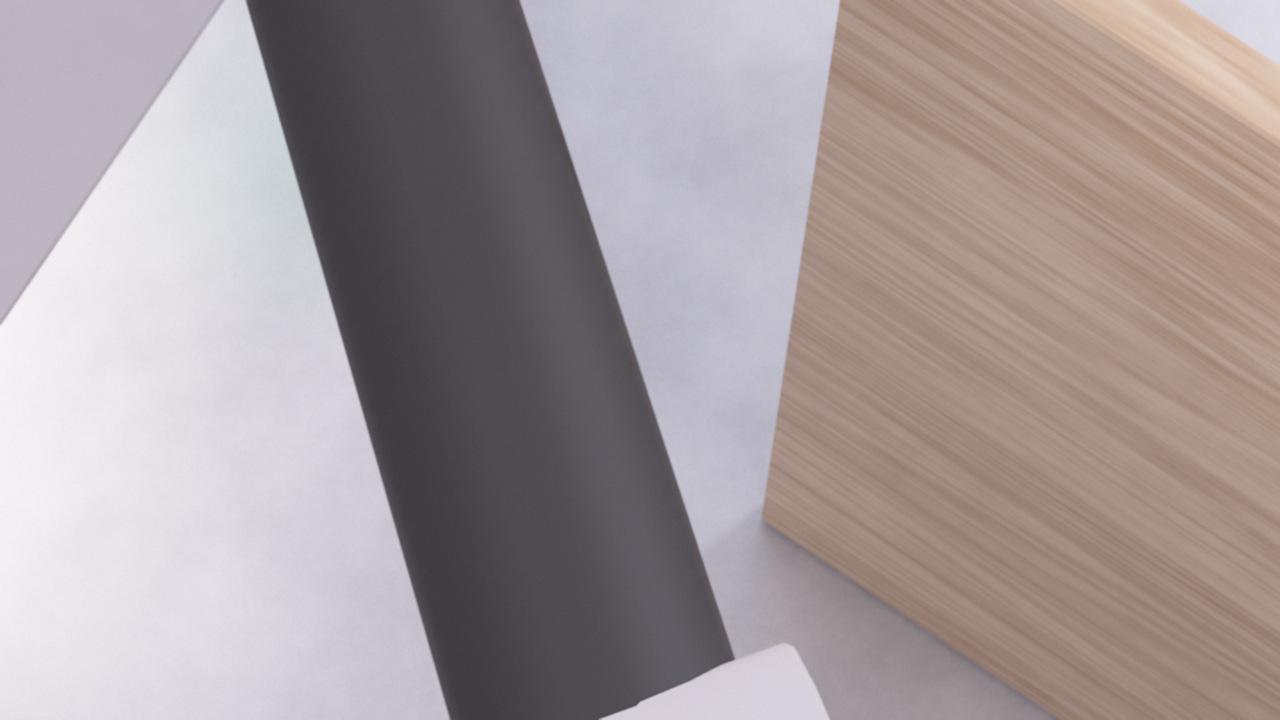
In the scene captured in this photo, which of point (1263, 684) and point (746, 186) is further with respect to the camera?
point (746, 186)

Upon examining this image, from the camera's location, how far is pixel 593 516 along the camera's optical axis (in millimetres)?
888

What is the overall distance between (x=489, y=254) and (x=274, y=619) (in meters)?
0.673

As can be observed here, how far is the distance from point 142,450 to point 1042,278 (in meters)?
0.547

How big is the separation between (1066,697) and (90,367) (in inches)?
13.60

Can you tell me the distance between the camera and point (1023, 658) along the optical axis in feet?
4.980

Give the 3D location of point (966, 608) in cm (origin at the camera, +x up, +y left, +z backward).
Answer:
(-7.9, -10.3, -150.4)

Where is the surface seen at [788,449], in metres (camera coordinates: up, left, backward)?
(-0.027, -0.046, -1.459)

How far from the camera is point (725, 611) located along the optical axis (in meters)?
1.580

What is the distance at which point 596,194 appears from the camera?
161.2cm

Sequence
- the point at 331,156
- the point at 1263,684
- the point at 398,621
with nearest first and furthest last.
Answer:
1. the point at 331,156
2. the point at 1263,684
3. the point at 398,621

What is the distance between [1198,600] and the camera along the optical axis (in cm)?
130.0

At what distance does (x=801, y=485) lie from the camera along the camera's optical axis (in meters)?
1.495

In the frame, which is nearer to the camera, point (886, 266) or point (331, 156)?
point (331, 156)

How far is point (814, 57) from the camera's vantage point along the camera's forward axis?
1.624 metres

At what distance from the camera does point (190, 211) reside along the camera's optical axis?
161.1cm

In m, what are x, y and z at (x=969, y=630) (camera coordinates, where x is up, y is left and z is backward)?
(-0.087, -0.106, -1.532)

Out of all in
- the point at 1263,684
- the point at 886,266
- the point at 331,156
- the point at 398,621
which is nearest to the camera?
the point at 331,156

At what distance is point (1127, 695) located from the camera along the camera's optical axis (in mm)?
1469

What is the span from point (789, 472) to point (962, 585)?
0.212ft

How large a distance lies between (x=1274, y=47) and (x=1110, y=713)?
0.257 meters

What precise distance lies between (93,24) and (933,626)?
897mm
